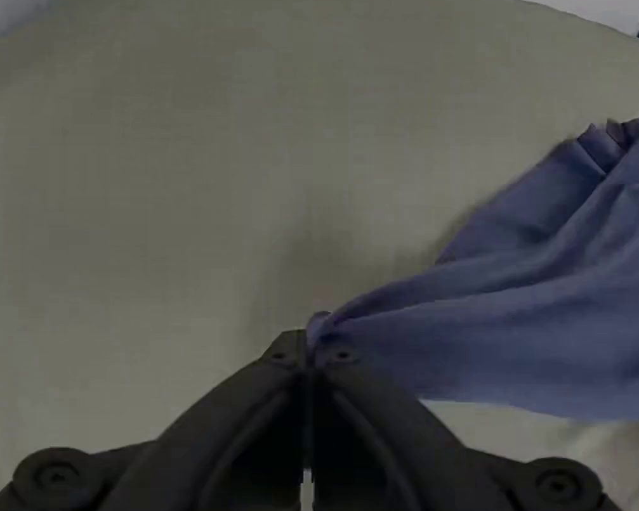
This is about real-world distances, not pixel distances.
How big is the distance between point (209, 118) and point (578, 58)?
644 mm

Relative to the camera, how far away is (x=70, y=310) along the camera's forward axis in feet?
0.719

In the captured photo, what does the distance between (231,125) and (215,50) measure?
0.564ft

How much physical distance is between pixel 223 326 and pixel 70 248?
0.143 metres

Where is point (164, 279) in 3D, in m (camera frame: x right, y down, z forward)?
(-0.108, 0.020, 0.239)

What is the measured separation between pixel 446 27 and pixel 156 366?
61.2 cm

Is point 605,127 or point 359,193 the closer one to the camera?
point 359,193

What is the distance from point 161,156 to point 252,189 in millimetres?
97

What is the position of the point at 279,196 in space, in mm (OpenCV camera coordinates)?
(-32, -46, 282)

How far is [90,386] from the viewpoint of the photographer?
196mm

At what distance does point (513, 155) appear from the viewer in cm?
31.9

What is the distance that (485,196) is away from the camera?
29.0cm

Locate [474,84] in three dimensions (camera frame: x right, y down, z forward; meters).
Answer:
(0.198, -0.208, 0.389)

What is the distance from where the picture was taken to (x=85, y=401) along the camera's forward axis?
0.191m

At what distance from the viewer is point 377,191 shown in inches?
11.39

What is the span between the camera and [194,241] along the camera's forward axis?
0.256 metres

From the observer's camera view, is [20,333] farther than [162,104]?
No

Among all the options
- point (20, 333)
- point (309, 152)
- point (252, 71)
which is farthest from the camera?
point (252, 71)

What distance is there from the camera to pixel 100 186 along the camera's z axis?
0.906 feet

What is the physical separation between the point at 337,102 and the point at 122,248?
0.254m

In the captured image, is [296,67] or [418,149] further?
[296,67]

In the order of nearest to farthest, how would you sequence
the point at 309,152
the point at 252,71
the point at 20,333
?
the point at 20,333
the point at 309,152
the point at 252,71

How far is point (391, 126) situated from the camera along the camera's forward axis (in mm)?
334
